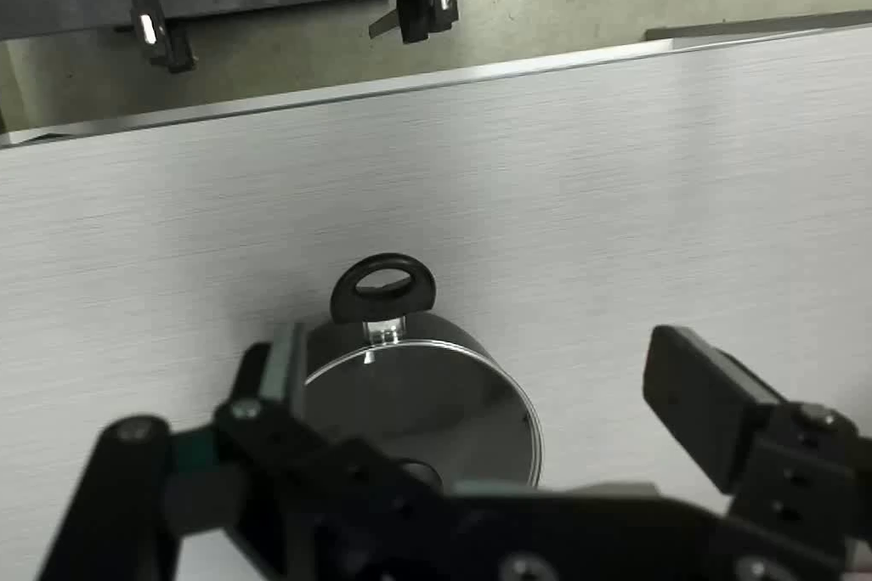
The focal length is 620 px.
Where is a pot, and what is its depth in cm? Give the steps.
Location: (410, 388)
Endpoints: (321, 325), (538, 424)
Size in the image = sqrt((538 - 321)^2 + (424 - 325)^2) = 239 px
Actual size ≈ 21.4 cm
Distance from the camera = focal length * actual size / size in the image = 620 * 21.4 / 239 = 55.5 cm
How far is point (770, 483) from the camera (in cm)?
9.1
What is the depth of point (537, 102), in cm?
56.3
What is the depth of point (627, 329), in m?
0.65
